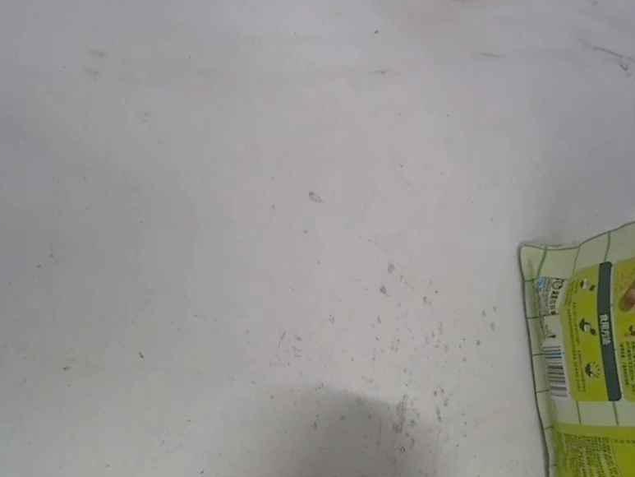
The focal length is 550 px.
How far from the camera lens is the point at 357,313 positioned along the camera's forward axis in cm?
28.3

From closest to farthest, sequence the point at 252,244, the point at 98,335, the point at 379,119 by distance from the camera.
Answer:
the point at 98,335 → the point at 252,244 → the point at 379,119

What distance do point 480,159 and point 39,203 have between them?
27.4 cm

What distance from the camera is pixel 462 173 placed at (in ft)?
1.179

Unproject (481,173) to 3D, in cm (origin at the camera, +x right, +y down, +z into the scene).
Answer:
(10.5, -3.7, 37.2)

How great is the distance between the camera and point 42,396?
0.600 feet

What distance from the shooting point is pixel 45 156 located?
20.1 cm

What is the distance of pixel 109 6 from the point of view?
229 mm

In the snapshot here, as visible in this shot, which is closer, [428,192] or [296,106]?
[296,106]

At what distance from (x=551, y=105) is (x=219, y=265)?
12.42 inches

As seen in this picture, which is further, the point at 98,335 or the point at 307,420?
the point at 307,420

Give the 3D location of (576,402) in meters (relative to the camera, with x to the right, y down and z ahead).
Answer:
(0.162, 0.098, 0.348)

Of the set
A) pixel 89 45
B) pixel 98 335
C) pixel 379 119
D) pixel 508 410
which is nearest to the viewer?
pixel 98 335

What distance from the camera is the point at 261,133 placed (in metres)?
0.266

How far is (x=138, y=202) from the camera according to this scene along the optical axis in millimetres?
220

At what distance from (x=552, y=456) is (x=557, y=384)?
4.7 cm

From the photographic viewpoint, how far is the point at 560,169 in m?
0.438

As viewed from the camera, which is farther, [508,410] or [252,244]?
[508,410]

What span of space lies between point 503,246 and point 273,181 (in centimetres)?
18.4

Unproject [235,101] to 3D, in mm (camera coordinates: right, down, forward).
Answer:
(-38, -56, 260)

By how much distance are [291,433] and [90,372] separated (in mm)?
95

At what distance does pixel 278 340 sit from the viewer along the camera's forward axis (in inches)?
9.83
